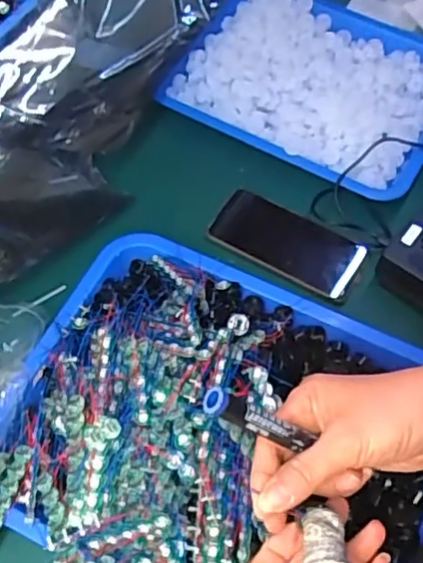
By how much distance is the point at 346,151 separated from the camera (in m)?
0.70

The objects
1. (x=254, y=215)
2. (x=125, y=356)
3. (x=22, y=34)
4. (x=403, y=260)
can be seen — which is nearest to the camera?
(x=125, y=356)

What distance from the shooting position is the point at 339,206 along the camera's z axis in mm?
660

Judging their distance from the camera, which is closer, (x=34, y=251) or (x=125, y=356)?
(x=125, y=356)

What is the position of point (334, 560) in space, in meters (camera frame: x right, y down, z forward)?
(0.065, 0.147, 0.315)

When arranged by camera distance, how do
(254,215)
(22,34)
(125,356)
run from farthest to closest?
(22,34) → (254,215) → (125,356)

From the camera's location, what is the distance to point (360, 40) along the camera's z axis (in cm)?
77.3

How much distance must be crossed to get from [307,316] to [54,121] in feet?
1.21

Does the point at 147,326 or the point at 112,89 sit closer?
the point at 147,326

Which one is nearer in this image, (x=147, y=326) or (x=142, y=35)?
(x=147, y=326)

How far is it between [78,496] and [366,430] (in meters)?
0.24

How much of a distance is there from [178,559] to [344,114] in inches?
20.25

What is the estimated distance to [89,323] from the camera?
0.56 metres

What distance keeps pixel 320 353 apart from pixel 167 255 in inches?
7.16

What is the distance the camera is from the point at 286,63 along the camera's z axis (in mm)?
745

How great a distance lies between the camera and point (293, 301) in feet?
1.95

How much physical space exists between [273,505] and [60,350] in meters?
0.28

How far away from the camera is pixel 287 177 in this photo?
69.1cm

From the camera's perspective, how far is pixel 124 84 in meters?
0.71

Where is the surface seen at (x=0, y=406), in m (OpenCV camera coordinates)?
(-0.182, 0.108, 0.526)

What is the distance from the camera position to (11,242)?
63.8 centimetres

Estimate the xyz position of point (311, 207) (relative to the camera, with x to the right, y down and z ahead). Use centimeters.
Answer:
(11.2, -8.2, 68.4)

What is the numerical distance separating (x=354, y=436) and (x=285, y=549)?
84 mm
